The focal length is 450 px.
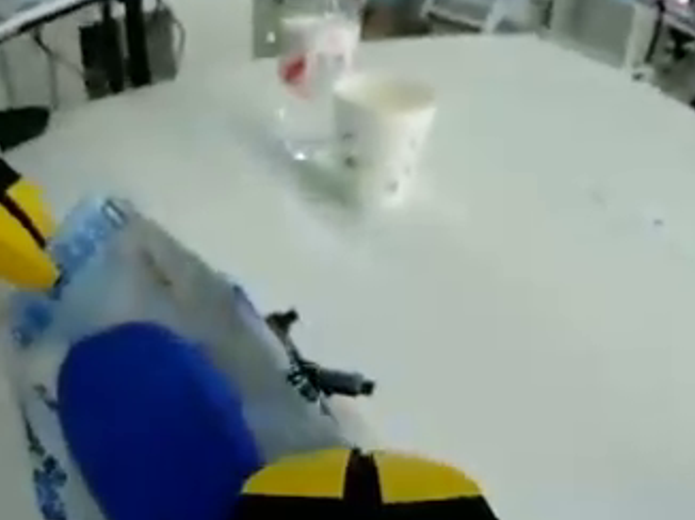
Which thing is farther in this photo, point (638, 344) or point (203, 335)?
point (638, 344)

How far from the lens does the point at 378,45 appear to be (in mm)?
657

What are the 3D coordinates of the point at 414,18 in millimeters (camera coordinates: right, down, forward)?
(398, -1466, 2443)

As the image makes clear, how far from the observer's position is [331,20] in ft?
0.935

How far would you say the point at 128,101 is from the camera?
45.1 cm

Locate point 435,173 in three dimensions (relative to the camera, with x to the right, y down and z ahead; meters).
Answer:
(0.072, -0.070, 0.358)

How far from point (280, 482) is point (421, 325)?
0.517 feet

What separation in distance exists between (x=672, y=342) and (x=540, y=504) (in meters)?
0.152

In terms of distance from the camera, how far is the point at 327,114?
0.328m

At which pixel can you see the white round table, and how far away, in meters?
[610, 305], 0.253 meters

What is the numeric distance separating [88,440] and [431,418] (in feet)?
0.480

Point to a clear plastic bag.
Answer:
[146, 275]

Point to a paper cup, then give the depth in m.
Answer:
(380, 135), 0.271 m

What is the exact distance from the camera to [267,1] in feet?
8.132

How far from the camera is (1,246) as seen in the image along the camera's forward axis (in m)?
0.147

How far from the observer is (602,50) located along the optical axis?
1.720 meters

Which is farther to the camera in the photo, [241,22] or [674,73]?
[674,73]

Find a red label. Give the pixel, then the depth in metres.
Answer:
(312, 50), 0.293 metres

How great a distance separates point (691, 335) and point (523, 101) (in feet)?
1.262

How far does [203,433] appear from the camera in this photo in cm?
13.3

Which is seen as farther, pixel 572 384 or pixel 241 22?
pixel 241 22
